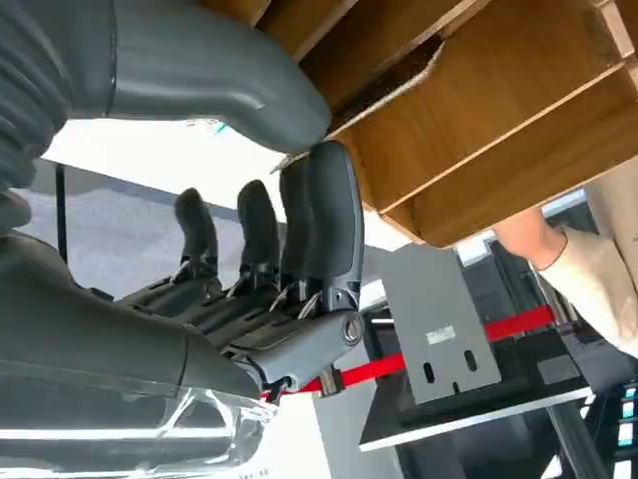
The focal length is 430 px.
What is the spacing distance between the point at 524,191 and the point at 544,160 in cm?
1.4

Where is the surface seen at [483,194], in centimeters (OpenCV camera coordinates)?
(7.1, -2.0, 18.6)

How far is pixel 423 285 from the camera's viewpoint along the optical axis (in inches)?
41.51

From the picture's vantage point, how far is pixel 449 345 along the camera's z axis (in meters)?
0.98

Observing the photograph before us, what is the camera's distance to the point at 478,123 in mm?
159

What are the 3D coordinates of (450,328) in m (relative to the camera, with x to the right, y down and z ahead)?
(0.302, 0.206, 0.990)

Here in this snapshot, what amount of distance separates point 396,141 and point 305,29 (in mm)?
69

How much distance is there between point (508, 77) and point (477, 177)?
0.05 m

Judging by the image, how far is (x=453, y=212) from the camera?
194 mm

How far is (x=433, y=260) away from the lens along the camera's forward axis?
1.07 metres

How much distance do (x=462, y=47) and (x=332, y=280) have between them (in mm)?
105

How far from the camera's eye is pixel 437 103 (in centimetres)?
17.0

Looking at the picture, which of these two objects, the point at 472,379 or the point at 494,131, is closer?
the point at 494,131

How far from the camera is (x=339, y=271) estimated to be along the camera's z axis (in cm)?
13.6

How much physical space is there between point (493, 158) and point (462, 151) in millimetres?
31

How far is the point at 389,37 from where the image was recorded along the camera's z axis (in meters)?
0.13

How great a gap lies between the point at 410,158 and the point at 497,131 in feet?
0.12

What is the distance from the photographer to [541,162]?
0.17 metres

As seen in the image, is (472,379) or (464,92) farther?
(472,379)

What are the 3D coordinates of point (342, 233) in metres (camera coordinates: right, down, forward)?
(0.007, -0.002, 0.137)
